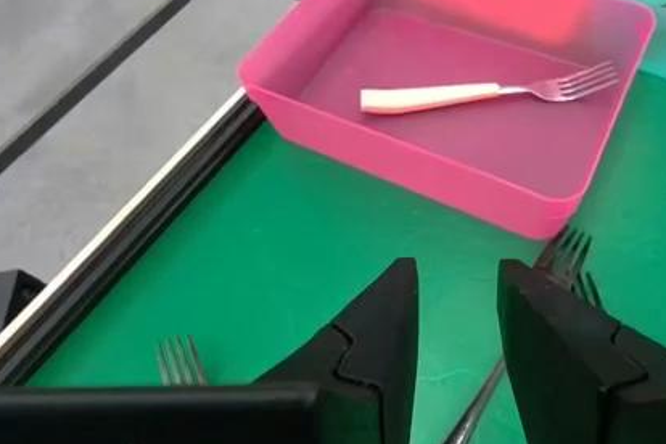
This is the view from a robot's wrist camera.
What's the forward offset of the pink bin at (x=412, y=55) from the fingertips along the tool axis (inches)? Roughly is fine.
approx. 15 in
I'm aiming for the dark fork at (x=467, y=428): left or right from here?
right
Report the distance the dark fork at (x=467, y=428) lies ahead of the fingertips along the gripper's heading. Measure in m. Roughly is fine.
approx. 0.13 m
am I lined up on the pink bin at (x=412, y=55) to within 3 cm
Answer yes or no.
yes
